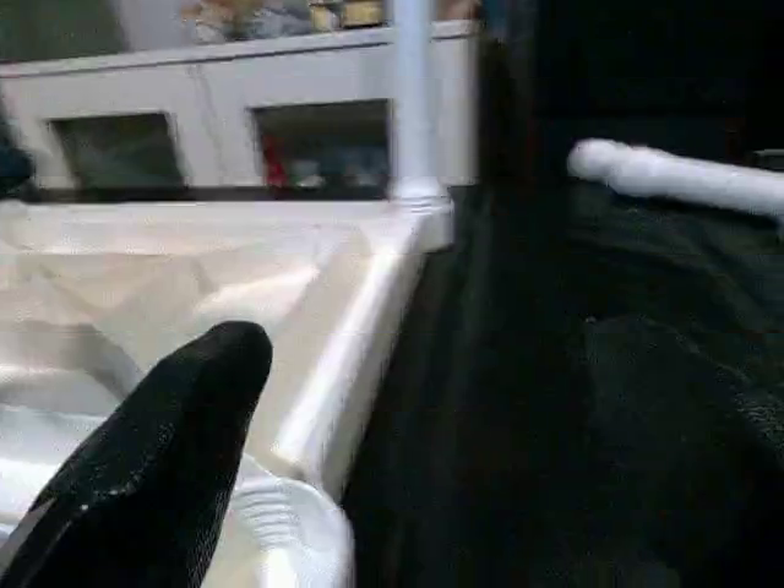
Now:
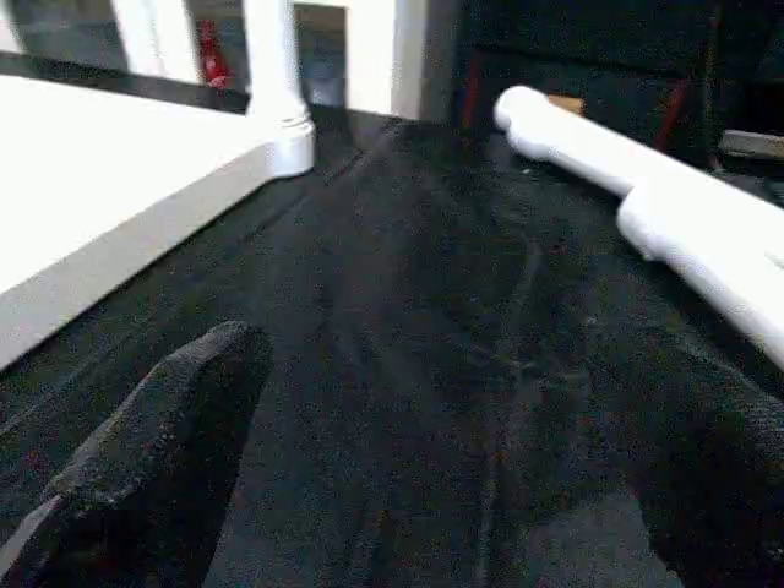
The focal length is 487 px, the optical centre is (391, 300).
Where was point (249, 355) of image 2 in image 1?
on the gripper
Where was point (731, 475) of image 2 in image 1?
on the gripper
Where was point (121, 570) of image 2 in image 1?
on the gripper
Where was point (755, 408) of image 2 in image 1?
on the gripper
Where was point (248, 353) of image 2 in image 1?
on the gripper
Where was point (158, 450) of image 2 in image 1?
on the gripper
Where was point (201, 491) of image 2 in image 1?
on the gripper
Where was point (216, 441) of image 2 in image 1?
on the gripper
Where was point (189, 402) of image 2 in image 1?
on the gripper
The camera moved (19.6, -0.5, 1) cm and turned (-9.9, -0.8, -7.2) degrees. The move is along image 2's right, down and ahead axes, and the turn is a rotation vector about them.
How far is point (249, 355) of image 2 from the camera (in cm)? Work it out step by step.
In image 1: it moves with the camera, so can't triangulate
Depth by eye ~ 8.8 cm
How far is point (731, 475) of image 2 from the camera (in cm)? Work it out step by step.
In image 1: it moves with the camera, so can't triangulate
Depth by eye ~ 6.3 cm
